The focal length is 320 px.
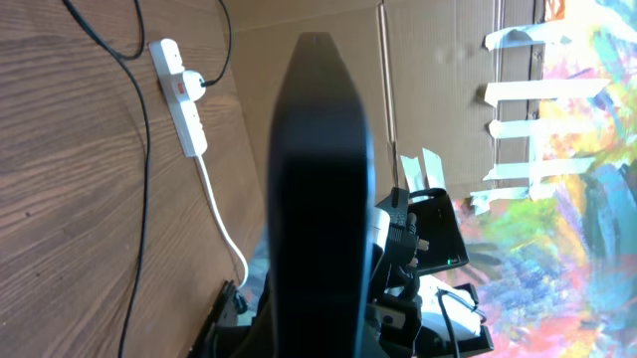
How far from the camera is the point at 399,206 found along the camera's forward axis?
0.609 feet

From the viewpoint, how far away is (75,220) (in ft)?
1.148

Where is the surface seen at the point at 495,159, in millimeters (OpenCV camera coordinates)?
(541, -62, 990)

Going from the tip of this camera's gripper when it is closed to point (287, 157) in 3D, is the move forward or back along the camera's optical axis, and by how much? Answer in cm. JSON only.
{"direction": "back", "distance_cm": 4.7}

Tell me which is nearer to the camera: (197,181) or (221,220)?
(197,181)

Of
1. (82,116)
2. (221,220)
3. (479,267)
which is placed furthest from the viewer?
(479,267)

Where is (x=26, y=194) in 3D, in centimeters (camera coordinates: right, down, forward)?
(-27.6, 1.4, 30.2)

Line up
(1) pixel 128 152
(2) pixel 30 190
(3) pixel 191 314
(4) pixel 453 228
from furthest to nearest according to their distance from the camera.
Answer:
(3) pixel 191 314 > (1) pixel 128 152 > (2) pixel 30 190 > (4) pixel 453 228

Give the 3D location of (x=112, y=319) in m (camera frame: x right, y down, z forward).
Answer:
(-0.246, 0.167, 0.382)

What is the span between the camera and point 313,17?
86.2 cm

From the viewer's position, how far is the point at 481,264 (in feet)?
3.738

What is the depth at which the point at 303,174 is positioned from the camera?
49mm

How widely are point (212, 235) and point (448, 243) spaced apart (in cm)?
53.2

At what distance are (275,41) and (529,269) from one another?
1151 mm

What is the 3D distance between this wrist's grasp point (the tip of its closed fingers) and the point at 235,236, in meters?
0.729

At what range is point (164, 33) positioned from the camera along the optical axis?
585 millimetres

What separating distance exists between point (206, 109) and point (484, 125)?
772 mm

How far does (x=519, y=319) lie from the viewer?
1233 millimetres

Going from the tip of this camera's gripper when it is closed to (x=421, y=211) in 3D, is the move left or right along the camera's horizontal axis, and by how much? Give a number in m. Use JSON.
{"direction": "right", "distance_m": 0.083}

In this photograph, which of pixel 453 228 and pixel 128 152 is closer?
pixel 453 228

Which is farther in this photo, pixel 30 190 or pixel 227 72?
pixel 227 72

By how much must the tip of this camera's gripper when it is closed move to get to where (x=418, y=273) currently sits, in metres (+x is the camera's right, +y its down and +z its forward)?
(0.081, 0.043, 0.166)

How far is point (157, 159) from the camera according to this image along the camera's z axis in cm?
51.4

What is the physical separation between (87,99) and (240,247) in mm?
503

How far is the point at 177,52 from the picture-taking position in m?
0.570

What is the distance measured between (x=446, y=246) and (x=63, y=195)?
1.252ft

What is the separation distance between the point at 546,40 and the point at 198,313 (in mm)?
1062
